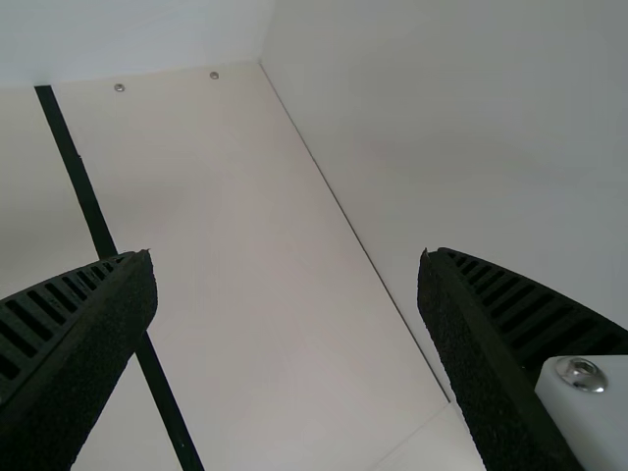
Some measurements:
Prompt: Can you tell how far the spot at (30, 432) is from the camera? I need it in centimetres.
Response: 6.1 centimetres

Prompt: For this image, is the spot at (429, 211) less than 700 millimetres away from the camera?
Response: yes

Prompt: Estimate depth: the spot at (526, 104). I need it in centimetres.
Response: 31.4 centimetres

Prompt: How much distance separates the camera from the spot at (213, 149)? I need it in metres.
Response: 0.546 metres

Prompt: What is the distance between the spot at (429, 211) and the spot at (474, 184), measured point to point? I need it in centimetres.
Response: 7.1 centimetres

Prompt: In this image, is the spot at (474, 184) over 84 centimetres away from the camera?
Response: no

